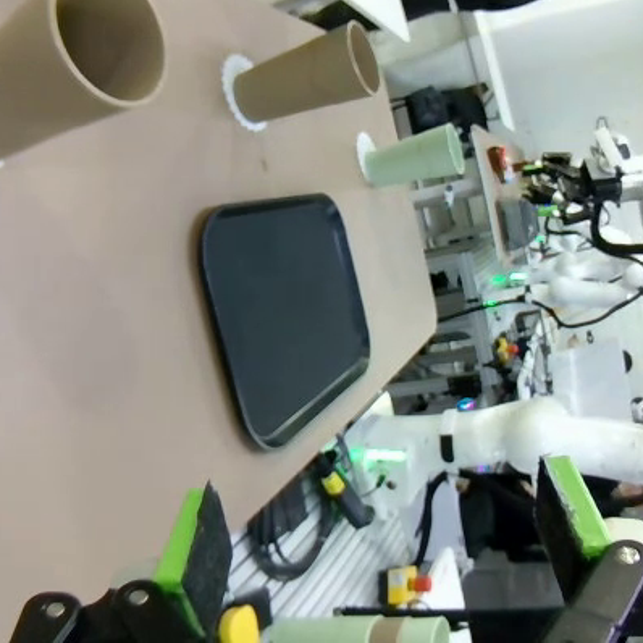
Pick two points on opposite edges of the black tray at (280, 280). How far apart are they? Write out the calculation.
Physical size ≈ 25.9 cm
Opposite edges: (261, 203), (312, 418)
Size in pixels = √((312 − 261)² + (418 − 203)²) = 221 px
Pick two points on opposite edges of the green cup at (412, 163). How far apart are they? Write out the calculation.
Physical size ≈ 7.1 cm
Opposite edges: (409, 138), (414, 180)
Size in pixels = √((414 − 409)² + (180 − 138)²) = 42 px
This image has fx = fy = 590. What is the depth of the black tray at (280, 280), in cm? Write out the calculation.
Distance from the camera = focal length × physical size / size in pixels = 590 × 25.9 / 221 = 69.1 cm
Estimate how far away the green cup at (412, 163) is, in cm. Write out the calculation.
Distance from the camera = focal length × physical size / size in pixels = 590 × 7.1 / 42 = 99.7 cm
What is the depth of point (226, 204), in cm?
58.9
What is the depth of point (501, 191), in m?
2.49
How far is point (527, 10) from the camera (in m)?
3.71
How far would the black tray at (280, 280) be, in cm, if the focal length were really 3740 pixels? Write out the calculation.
Distance from the camera = focal length × physical size / size in pixels = 3740 × 25.9 / 221 = 438.3 cm
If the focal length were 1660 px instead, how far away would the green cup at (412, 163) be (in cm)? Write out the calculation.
Distance from the camera = focal length × physical size / size in pixels = 1660 × 7.1 / 42 = 280.6 cm
